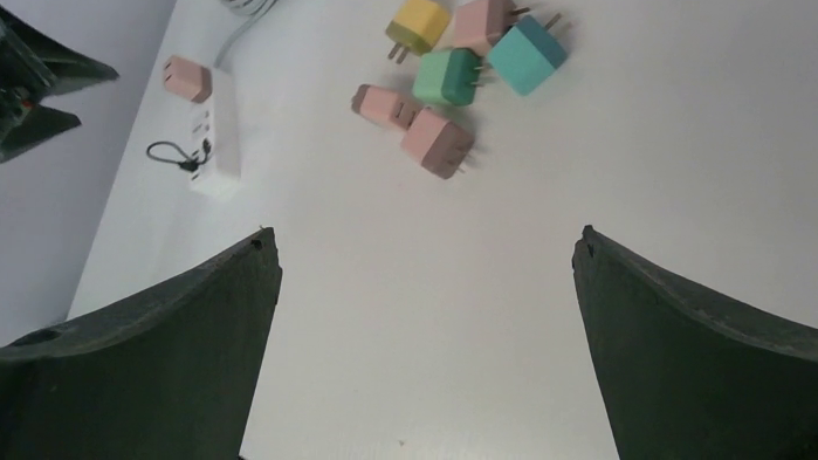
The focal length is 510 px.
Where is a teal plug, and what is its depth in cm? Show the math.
Pixel: (526, 56)
Opposite edges: (512, 28), (554, 70)
Span in pixels = sqrt((554 - 512)^2 + (70 - 28)^2) = 59 px
True span ≈ 4.5 cm
Depth = focal length * true span / span in pixels = 510 * 4.5 / 59 = 38.9 cm
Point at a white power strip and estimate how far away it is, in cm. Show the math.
Pixel: (212, 114)
Opposite edges: (190, 132), (237, 133)
Span in pixels = sqrt((237 - 190)^2 + (133 - 132)^2) = 47 px
True span ≈ 5.4 cm
Depth = focal length * true span / span in pixels = 510 * 5.4 / 47 = 58.6 cm
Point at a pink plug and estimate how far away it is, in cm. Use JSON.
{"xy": [185, 74], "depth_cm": 56.8}
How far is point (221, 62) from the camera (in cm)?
65.3
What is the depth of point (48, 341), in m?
0.07
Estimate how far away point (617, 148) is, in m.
0.34
